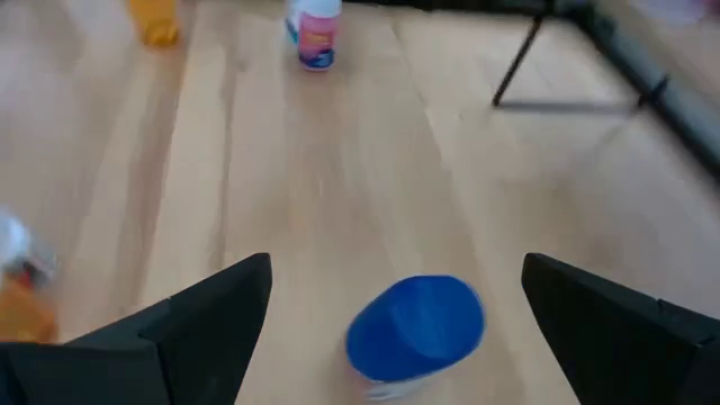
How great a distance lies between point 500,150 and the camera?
35.8 centimetres

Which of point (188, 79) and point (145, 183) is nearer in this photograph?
point (145, 183)

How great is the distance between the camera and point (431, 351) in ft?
0.475

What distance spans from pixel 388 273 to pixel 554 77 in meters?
0.364

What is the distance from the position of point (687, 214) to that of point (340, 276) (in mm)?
346

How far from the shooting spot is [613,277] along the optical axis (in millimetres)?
290

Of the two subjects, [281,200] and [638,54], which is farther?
[638,54]

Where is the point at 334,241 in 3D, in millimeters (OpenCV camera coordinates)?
(-20, 27, 269)

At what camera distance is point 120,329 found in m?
0.061

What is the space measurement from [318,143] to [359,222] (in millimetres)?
88

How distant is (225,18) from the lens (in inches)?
16.30

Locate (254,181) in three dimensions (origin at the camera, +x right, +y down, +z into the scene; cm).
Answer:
(-8.5, -1.8, 28.9)

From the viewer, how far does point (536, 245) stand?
11.66 inches

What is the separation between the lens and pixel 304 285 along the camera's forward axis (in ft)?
0.806

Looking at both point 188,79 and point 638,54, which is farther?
point 638,54

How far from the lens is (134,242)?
0.800ft

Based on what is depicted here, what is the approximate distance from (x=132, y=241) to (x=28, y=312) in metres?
0.067

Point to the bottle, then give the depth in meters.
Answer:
(416, 327), 0.149 meters
